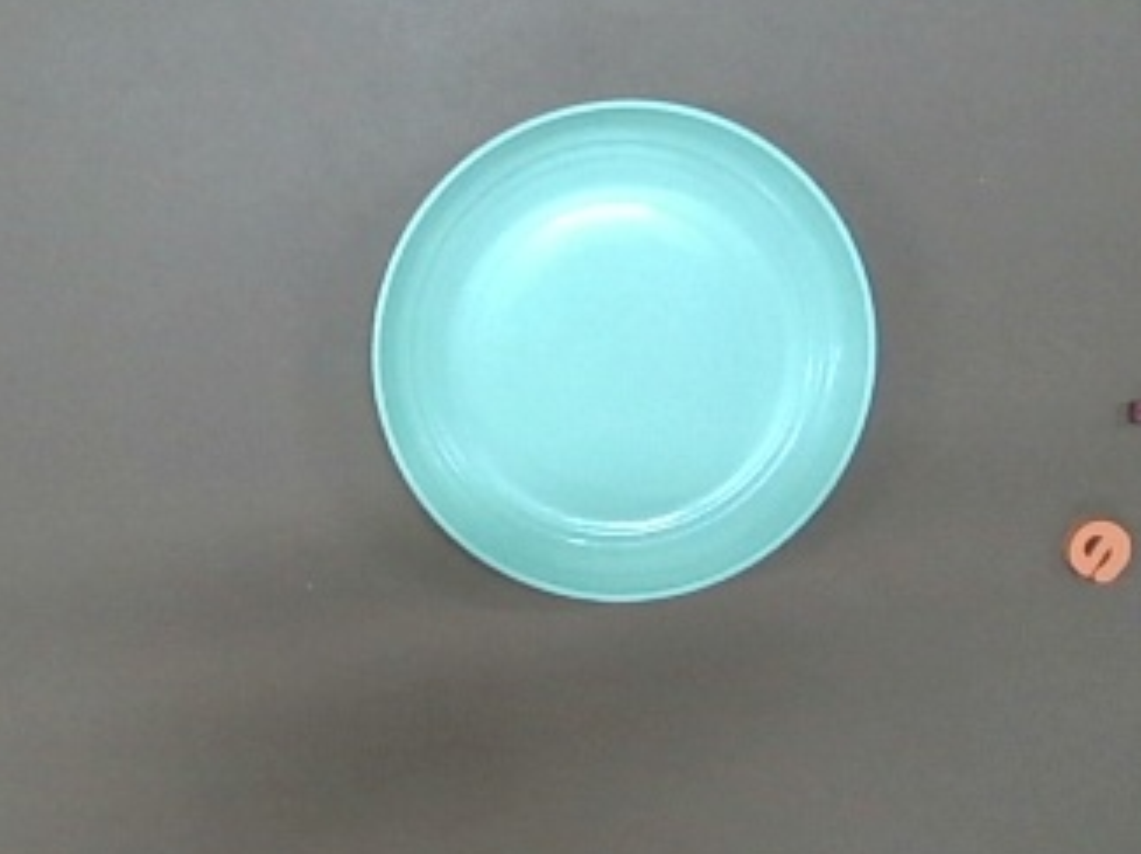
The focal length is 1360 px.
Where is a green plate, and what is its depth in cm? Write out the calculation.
Pixel: (628, 344)
Edges: (446, 530), (802, 173)
Apparent size = √((802 - 446)² + (530 - 173)²) = 504 px
True size ≈ 19.7 cm
Depth = focal length × true size / apparent size = 1360 × 19.7 / 504 = 53.2 cm
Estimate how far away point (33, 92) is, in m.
0.54
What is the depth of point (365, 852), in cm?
58.4
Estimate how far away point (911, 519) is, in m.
0.56
